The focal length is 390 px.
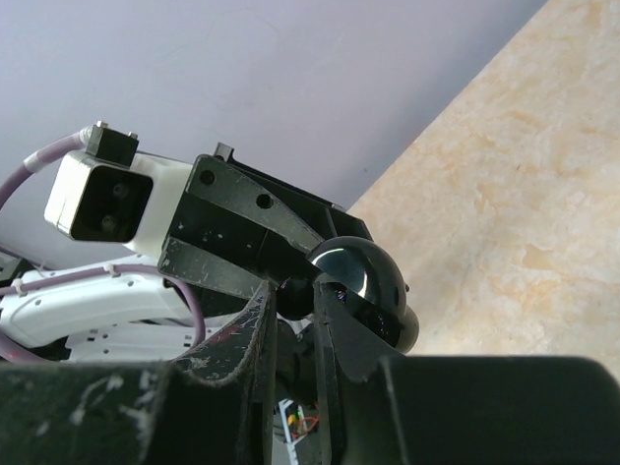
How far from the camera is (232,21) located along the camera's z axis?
0.561 meters

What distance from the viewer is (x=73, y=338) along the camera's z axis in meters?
0.405

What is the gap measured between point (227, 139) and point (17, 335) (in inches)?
16.10

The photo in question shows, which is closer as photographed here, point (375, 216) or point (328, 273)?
point (328, 273)

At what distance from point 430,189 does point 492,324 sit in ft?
0.792

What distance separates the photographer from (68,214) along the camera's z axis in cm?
18.6

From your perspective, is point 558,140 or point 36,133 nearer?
point 558,140

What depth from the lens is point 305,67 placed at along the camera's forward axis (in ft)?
2.038

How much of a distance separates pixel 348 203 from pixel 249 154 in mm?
226

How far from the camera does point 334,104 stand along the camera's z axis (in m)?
0.666

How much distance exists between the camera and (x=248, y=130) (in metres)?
0.652

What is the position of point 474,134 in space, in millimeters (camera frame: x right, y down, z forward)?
(250, -149, 582)

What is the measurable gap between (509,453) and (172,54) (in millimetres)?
639

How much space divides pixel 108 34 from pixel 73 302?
385 millimetres

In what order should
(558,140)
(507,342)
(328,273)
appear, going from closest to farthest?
(328,273)
(507,342)
(558,140)

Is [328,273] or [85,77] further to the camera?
[85,77]

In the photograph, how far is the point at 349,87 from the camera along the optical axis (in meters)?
0.658

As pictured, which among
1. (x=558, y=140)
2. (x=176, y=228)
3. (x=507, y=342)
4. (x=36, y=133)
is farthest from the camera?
(x=36, y=133)

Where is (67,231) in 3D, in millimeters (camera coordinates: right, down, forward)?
(-117, 0, 185)

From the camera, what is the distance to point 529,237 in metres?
0.438

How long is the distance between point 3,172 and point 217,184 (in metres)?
0.576

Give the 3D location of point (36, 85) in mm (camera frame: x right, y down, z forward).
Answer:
(-383, -207, 537)

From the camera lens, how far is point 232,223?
21.6 centimetres
